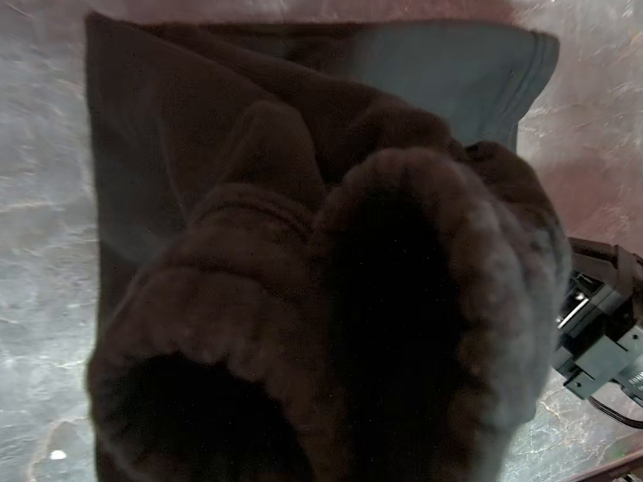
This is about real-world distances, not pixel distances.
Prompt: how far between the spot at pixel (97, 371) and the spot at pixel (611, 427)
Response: 536 millimeters

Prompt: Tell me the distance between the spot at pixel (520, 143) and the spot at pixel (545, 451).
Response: 300 millimeters

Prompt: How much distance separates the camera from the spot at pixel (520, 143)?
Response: 292 millimeters

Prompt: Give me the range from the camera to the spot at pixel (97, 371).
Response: 74 millimeters

